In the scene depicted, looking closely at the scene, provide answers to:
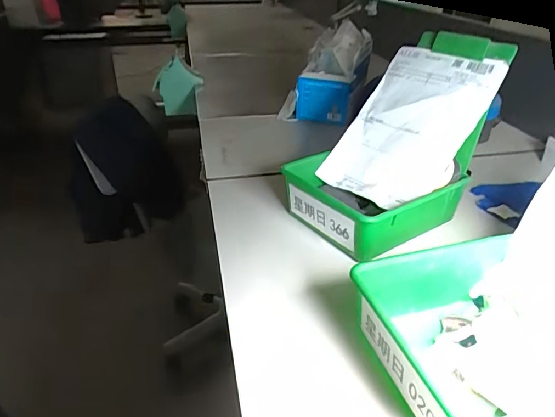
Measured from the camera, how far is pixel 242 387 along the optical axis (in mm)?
513

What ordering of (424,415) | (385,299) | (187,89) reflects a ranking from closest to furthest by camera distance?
1. (424,415)
2. (385,299)
3. (187,89)

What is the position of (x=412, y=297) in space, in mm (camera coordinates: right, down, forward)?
(119, 78, 388)

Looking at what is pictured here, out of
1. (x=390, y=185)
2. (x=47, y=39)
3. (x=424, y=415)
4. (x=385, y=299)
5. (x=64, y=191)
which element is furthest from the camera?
(x=47, y=39)

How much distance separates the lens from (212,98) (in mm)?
1030

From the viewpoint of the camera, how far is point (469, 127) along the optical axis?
1.592 ft

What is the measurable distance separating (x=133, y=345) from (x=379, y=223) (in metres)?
1.055

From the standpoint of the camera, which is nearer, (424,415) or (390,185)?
(424,415)

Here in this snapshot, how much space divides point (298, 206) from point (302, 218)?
0.016 metres

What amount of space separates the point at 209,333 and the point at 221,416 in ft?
0.803

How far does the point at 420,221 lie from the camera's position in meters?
0.492

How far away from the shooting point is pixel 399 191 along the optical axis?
51.3cm

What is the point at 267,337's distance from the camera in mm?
488

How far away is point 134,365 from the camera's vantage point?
4.203ft

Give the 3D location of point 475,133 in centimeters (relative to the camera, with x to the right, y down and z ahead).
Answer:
(22.2, -8.4, 49.4)

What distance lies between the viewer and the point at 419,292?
0.387 metres

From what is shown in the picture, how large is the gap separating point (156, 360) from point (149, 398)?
120 millimetres

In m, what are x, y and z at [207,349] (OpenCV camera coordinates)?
(-0.217, 0.439, 1.368)

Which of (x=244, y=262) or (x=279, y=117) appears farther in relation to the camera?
(x=279, y=117)

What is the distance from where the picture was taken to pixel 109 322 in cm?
129.9

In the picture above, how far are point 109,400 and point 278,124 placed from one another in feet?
3.244

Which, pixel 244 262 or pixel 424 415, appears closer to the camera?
pixel 424 415

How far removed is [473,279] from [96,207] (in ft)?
3.631
